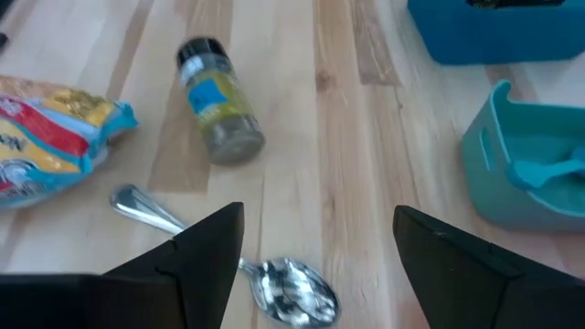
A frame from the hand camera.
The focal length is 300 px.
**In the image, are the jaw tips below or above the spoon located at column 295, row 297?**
above

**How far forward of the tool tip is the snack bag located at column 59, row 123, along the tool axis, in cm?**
9.9 cm

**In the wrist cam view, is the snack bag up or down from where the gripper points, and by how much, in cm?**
up by 1.2 cm

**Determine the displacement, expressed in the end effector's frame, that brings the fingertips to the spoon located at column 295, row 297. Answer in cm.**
left by 0.9 cm; down by 8.4 cm; forward by 4.5 cm

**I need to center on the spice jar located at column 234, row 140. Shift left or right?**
left

